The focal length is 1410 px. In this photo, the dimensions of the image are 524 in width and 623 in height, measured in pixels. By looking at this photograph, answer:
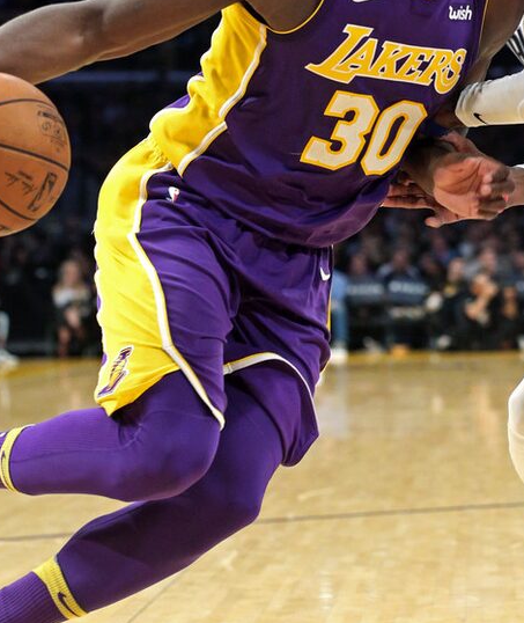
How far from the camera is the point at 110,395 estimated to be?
2.82 metres

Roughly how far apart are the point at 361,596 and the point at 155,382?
1761 mm

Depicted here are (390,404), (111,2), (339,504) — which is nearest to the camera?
(111,2)

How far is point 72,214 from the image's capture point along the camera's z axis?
19674 millimetres

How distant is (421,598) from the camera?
4289 millimetres

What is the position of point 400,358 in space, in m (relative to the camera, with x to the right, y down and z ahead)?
(1.58, 0.53, 16.10)

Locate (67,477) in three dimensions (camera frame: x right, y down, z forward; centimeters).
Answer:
(-38, 32, 280)

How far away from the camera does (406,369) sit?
1418cm

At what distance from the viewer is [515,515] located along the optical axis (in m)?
5.64

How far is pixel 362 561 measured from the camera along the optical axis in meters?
4.88

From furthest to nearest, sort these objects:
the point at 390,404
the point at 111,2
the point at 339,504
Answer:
the point at 390,404 → the point at 339,504 → the point at 111,2

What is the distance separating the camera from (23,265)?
17.5 m

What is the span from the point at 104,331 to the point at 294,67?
0.68m

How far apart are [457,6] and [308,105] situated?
42cm

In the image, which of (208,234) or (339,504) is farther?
(339,504)

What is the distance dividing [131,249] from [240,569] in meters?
2.08

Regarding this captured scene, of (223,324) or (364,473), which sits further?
(364,473)

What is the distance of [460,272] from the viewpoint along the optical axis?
16693 millimetres

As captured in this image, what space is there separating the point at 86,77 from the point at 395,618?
59.4 ft

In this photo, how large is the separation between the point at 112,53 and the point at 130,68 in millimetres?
19063

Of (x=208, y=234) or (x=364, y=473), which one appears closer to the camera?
(x=208, y=234)

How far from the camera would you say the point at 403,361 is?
50.9 feet

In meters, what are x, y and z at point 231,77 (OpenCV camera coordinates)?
(-0.06, -0.50, 3.02)
